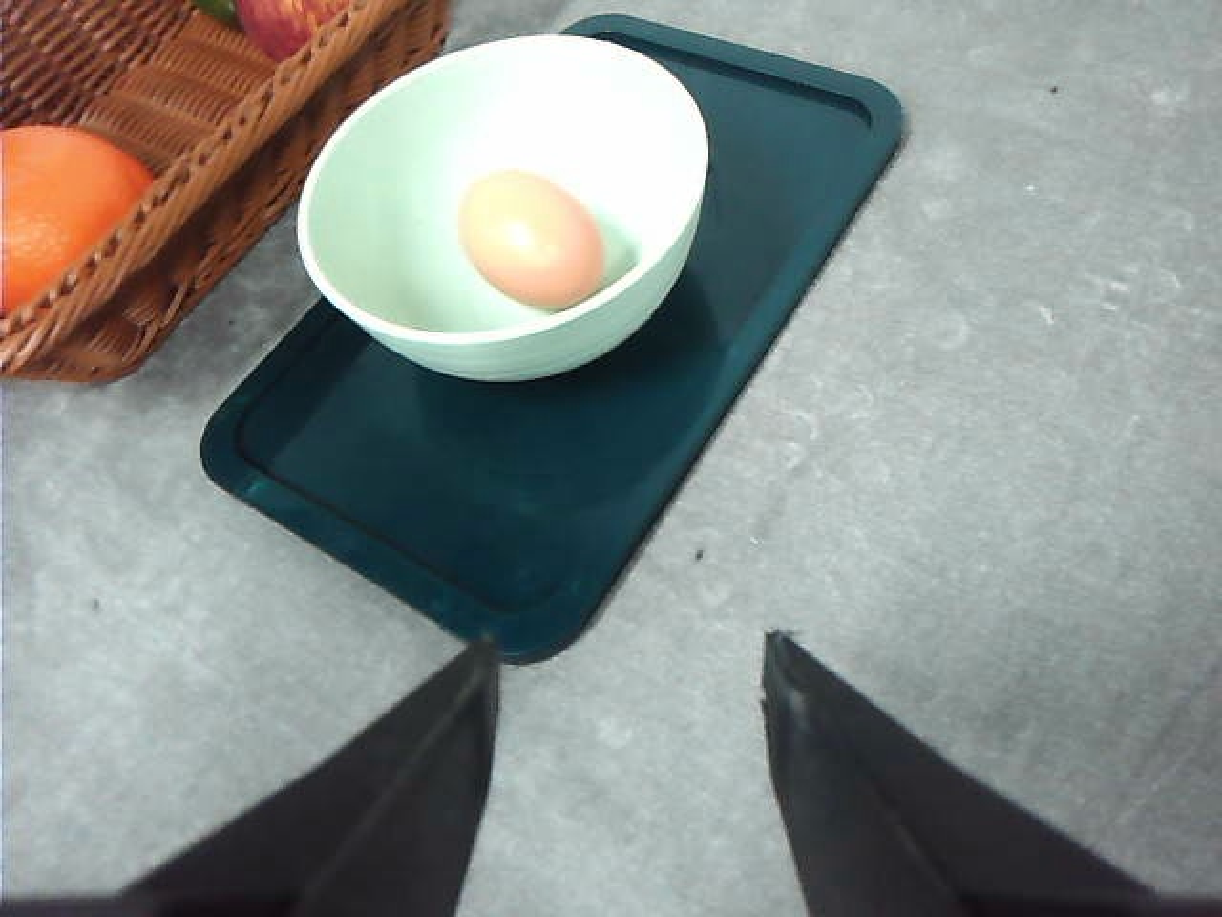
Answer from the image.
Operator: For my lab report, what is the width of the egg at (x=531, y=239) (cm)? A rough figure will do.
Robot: 5 cm
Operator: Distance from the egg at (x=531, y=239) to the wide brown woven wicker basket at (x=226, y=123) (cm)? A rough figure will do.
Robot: 12 cm
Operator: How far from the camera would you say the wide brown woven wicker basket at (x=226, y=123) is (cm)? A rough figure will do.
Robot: 30 cm
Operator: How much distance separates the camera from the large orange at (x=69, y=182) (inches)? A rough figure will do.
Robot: 12 in
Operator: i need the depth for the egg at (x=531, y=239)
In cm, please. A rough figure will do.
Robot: 29 cm
